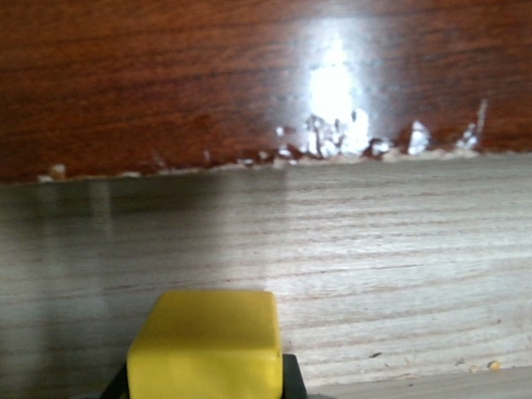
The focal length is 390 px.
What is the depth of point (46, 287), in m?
0.169
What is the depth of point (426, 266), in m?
0.174
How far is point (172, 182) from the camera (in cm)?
16.6
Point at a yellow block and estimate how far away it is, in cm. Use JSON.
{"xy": [205, 364], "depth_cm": 11.8}
